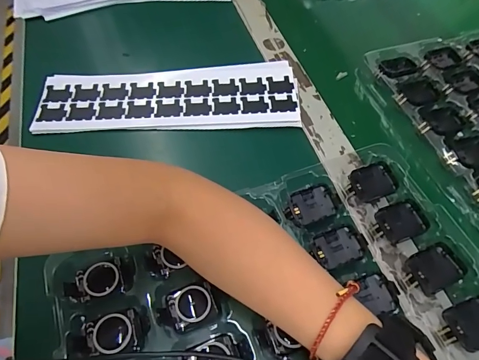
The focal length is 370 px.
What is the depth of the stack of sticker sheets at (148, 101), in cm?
43.9
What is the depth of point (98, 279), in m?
0.301
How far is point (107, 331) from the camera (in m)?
0.273
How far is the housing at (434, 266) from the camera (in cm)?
30.5
